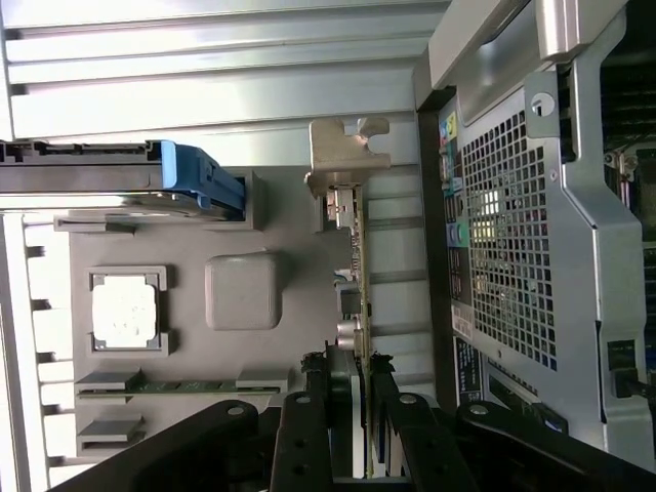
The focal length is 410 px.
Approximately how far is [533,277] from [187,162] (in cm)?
14.9

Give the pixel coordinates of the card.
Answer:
(358, 257)

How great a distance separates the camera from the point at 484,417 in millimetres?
97

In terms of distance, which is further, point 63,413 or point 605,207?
point 63,413

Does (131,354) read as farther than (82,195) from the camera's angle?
Yes

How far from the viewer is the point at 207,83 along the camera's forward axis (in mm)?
297

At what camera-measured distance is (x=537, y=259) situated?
17.0 centimetres

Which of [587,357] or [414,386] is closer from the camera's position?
[587,357]

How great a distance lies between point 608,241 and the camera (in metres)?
0.134

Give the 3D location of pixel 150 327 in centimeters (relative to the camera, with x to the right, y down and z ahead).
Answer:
(-12.3, 5.3, 28.0)

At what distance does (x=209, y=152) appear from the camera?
0.299m

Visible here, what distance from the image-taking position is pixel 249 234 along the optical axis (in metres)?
0.294

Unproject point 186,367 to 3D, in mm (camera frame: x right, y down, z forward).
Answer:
(-104, 86, 295)

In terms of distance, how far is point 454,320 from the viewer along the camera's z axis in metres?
0.282

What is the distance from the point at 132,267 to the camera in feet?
0.929

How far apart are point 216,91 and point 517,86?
211mm

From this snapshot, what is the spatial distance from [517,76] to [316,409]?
161 millimetres

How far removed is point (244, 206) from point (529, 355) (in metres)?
0.178
